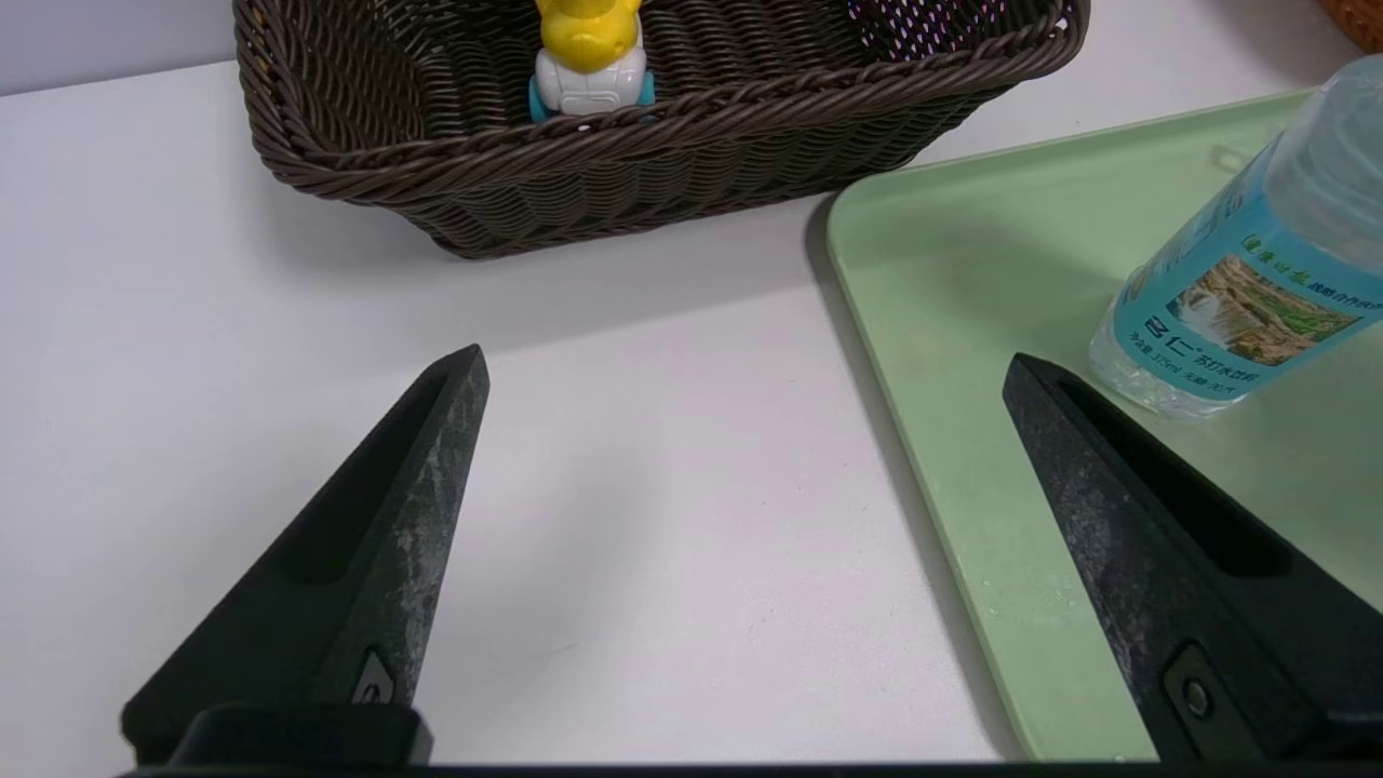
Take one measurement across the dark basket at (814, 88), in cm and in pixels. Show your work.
Physical size ≈ 26.3 cm
Edges: (252, 129), (949, 129)
Apparent size = 949 − 252 = 697 px
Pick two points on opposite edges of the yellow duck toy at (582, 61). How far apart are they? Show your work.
Physical size ≈ 4.8 cm
Edges: (536, 61), (645, 61)
Apparent size = 645 − 536 = 109 px
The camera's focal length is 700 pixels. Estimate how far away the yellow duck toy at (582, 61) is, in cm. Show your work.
Distance = focal length × physical size ÷ apparent size = 700 × 4.8 ÷ 109 = 30.8 cm
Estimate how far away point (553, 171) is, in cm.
23.1
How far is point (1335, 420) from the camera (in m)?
0.285
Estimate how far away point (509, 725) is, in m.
0.243
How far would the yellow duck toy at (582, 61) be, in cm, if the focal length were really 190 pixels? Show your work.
Distance = focal length × physical size ÷ apparent size = 190 × 4.8 ÷ 109 = 8.4 cm
